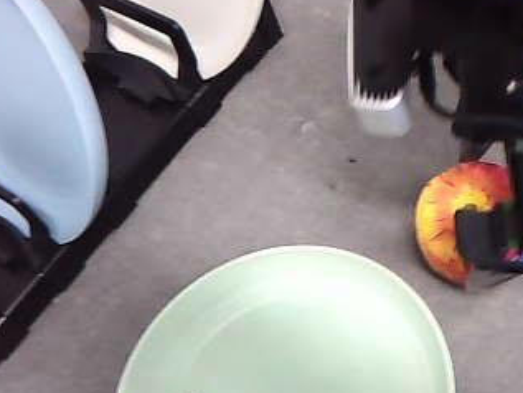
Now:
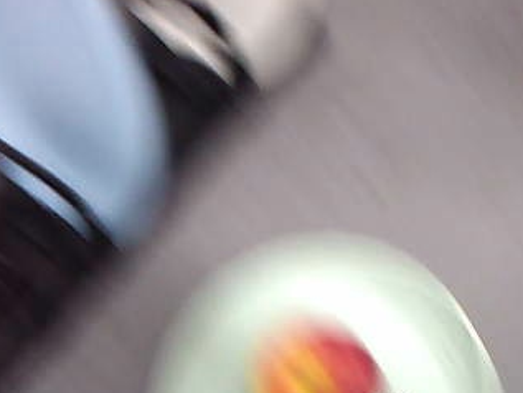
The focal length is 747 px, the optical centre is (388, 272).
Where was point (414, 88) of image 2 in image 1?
hidden
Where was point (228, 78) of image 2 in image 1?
[179, 78]
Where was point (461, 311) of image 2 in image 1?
[423, 303]
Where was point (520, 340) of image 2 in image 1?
[484, 330]
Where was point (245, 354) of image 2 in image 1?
[208, 358]
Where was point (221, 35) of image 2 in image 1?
[173, 38]
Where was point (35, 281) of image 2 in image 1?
out of view
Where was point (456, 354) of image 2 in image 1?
[419, 347]
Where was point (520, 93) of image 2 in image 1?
hidden
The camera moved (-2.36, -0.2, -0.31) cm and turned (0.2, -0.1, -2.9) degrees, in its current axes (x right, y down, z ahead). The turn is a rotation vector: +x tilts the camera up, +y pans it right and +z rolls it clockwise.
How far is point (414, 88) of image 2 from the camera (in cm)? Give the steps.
In image 1: hidden, so can't triangulate
Depth by eye ≈ 56.0 cm
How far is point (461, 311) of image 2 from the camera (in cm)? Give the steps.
In image 1: (423, 303)
Lens distortion: small
With the camera's turn undone = (423, 303) rotated by (-0.2, 0.1, 2.9) degrees = (423, 307)
Shift in x = 423 - 461 = -38 px
Pixels from centre = 423 - 388 = 35 px
Depth = (focal length * move right - pixels from centre * move ahead) / shift = (747 * (-2.36) - 35 * (-0.31)) / (-38) = (-1762.92 - (-10.85)) / (-38) = -1752.07 / (-38) = 46.1 cm
